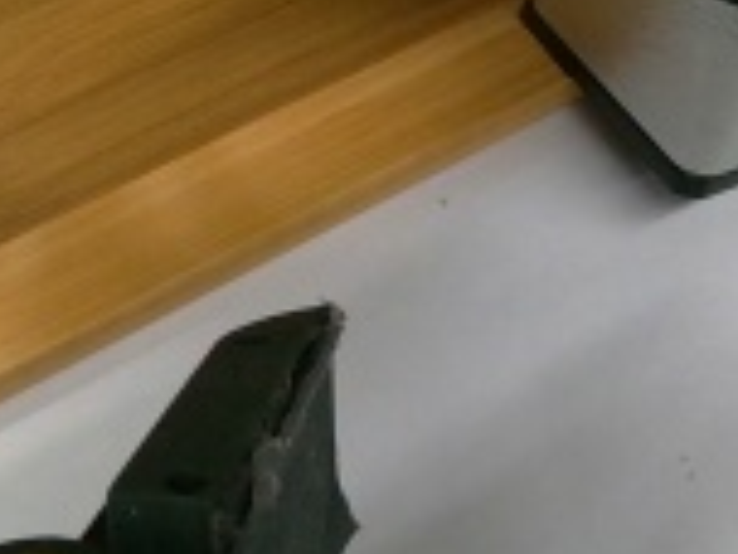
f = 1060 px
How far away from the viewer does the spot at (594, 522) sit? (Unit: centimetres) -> 16.6 centimetres.
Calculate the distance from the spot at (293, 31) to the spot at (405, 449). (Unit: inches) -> 3.2 inches.
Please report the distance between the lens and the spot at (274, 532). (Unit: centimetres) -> 8.2 centimetres.
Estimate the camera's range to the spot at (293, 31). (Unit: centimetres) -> 20.1 centimetres.
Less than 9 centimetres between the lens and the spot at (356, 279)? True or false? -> False.
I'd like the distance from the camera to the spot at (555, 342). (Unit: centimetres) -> 17.8 centimetres.
